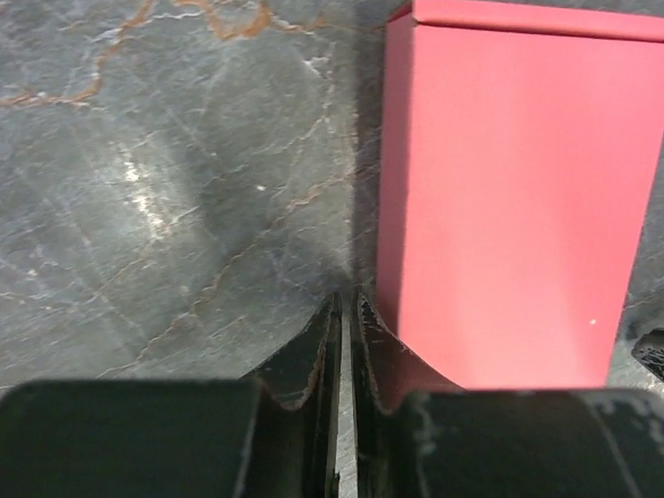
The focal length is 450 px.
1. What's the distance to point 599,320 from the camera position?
0.145 metres
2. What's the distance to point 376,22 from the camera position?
0.127 metres
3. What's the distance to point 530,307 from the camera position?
0.137 metres
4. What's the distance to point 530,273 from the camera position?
0.133 metres
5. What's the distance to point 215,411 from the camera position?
0.037 metres
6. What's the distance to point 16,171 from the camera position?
0.121 metres
